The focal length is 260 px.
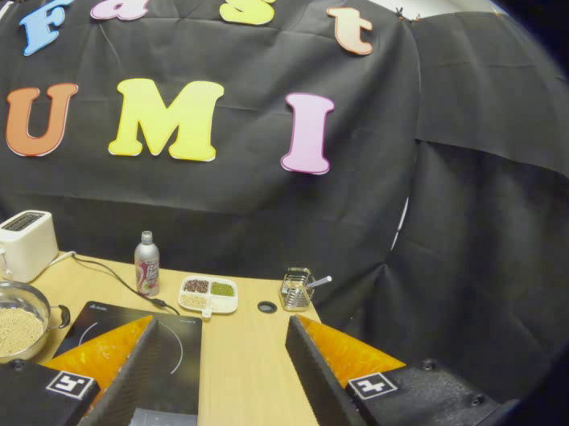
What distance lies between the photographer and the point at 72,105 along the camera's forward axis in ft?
1.887

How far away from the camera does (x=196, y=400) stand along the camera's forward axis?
0.947ft

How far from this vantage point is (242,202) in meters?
0.820

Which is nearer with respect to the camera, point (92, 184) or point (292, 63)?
point (92, 184)

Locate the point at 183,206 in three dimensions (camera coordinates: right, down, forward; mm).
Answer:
(-315, -23, 772)

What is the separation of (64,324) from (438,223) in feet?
3.752

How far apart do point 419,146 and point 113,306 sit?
116.8 centimetres

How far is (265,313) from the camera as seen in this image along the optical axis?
62.7cm

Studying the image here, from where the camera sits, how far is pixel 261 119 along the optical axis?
0.783m

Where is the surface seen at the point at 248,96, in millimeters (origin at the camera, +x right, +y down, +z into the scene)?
(-96, -428, 758)

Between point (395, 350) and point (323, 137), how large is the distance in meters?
0.925

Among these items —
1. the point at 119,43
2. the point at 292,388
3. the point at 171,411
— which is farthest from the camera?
the point at 119,43

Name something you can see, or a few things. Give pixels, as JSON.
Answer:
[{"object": "small wire basket", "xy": [297, 288]}]

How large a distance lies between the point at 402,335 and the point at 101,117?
4.507 ft

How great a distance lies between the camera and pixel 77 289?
0.504 metres

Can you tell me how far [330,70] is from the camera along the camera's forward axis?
80.5cm

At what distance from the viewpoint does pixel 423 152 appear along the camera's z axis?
885mm

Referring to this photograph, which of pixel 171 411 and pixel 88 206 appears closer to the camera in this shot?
pixel 171 411
